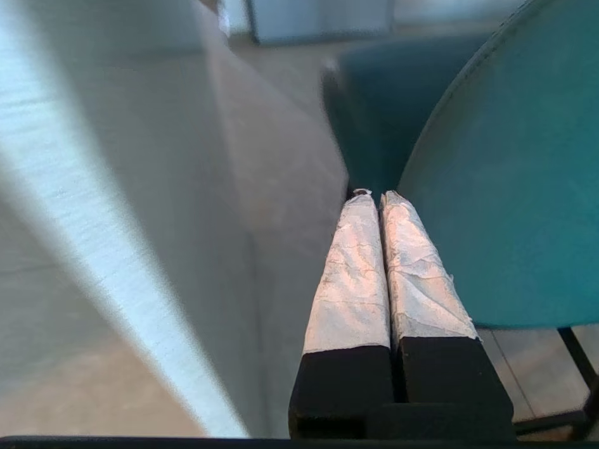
> Say the depth of point (x=163, y=202).
0.287 m
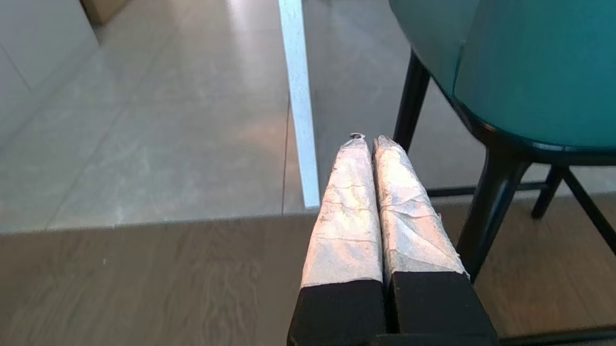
> Say the depth of point (x=135, y=159).
1.215 m
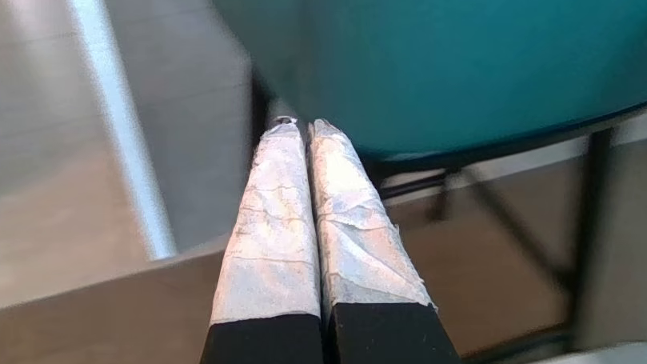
> Say the depth of point (x=461, y=258).
1.048 m
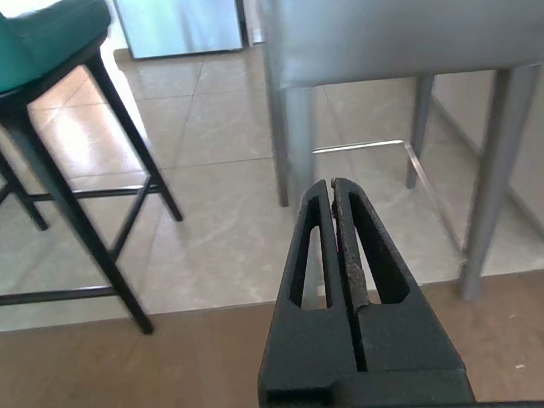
> Say the depth of point (x=55, y=22).
0.621 m
